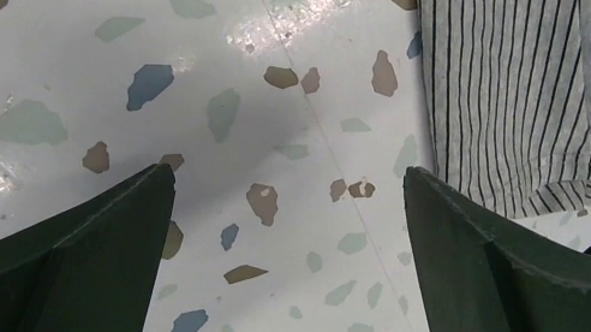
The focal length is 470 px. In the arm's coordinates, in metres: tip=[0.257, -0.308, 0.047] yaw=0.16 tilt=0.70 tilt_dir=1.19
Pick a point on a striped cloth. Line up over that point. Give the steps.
Striped cloth: pixel (529, 137)
Where the gripper would land: (254, 141)
Error right in the picture ~ 0.147 m
Error up in the picture ~ -0.018 m
Picture right, in the arm's axes = (cos(yaw), sin(yaw)) = (cos(0.16), sin(0.16)) = (0.987, 0.159)
Picture up, in the arm's axes = (-sin(yaw), cos(yaw)) = (-0.159, 0.987)
Move = error right * picture right + error up * picture up = 0.147 * (0.987, 0.159) + (-0.018) * (-0.159, 0.987) = (0.148, 0.006) m
New position = tip + move = (0.257, -0.308) + (0.148, 0.006) = (0.405, -0.302) m
Length of the move = sqrt(0.148**2 + 0.006**2) = 0.148 m
Lined up to begin with (within 0.02 m)? 0.148 >= 0.02, so no
